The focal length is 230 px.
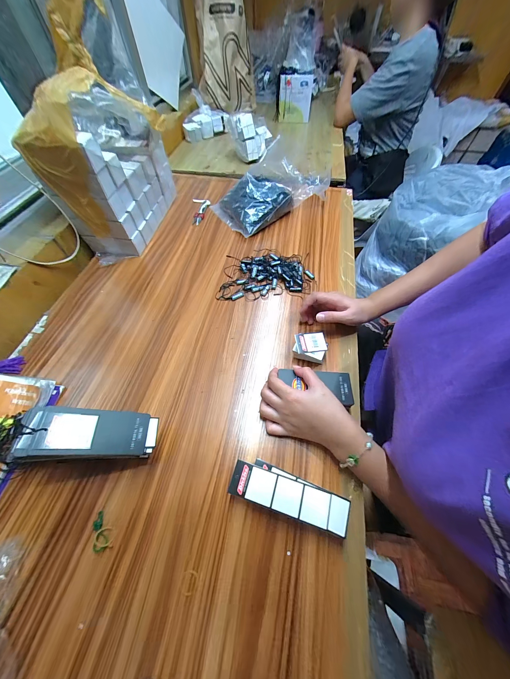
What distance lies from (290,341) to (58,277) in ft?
1.683

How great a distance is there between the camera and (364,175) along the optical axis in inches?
40.37

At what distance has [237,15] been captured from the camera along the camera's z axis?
0.797 m

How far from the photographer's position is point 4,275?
0.404m

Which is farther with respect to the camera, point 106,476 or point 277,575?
point 106,476

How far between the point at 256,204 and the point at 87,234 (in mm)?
391

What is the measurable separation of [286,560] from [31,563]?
0.954 ft

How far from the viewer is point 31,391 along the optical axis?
1.164 ft

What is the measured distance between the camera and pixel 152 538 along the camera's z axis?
0.272 metres

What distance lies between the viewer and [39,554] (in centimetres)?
26.2

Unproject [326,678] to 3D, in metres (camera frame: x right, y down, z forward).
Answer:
(0.072, 0.340, 0.226)

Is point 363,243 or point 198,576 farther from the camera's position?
point 363,243

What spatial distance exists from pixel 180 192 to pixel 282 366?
2.119 ft

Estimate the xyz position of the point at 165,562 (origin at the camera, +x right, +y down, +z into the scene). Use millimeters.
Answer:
(-103, 258, 261)

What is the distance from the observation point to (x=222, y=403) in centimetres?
35.9

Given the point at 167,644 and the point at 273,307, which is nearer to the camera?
the point at 167,644

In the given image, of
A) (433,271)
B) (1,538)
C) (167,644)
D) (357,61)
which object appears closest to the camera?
(167,644)

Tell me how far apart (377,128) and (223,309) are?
108.1cm

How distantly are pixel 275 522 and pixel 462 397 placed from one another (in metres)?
0.251

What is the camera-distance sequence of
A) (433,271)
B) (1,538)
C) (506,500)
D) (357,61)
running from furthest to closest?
(357,61) → (433,271) → (1,538) → (506,500)

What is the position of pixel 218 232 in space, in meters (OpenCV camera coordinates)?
(-0.098, -0.286, 0.601)

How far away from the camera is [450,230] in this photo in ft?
2.207

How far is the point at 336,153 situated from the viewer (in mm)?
785
